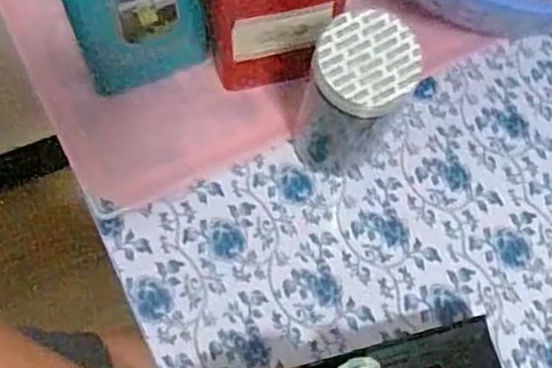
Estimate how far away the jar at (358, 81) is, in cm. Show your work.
Edge pixels: (399, 18), (299, 159)
Real size ≈ 10.4 cm
Size in the image = √((399 - 299)² + (159 - 18)²) = 173 px
Focal length ≈ 690 px
Depth = focal length × real size / size in the image = 690 × 10.4 / 173 = 41.5 cm
